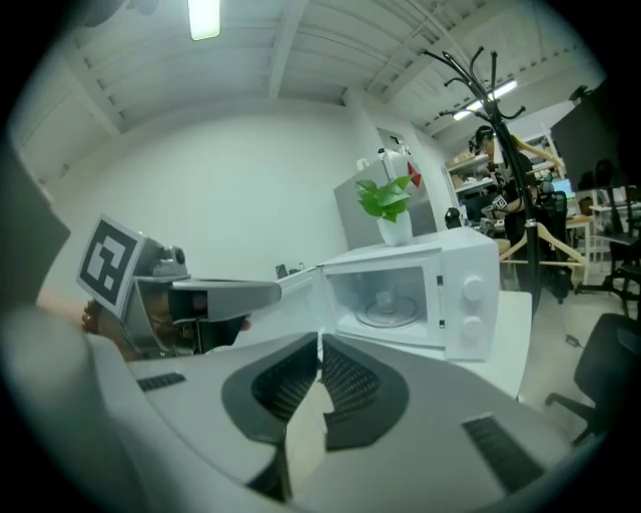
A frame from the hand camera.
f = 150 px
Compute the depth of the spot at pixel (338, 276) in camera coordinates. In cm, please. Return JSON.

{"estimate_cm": 50.5}

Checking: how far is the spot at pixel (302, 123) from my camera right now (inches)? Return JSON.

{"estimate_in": 45.4}

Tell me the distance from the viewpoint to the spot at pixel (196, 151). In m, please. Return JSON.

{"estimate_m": 0.824}

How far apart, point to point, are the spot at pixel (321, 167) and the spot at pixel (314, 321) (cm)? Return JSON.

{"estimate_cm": 121.6}

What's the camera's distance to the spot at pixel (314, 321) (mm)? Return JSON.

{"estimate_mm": 429}

